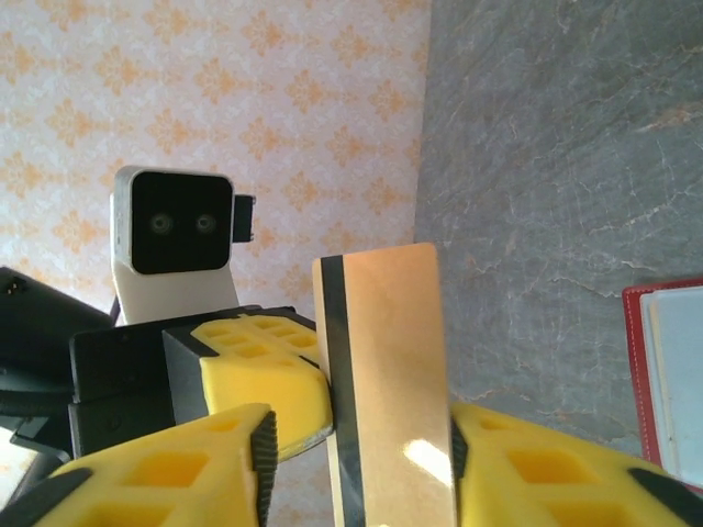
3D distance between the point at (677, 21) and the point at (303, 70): 46.2 cm
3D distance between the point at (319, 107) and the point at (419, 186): 18.2 cm
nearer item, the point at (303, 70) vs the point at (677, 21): The point at (677, 21)
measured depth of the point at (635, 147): 25.3 cm
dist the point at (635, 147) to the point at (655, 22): 6.9 cm
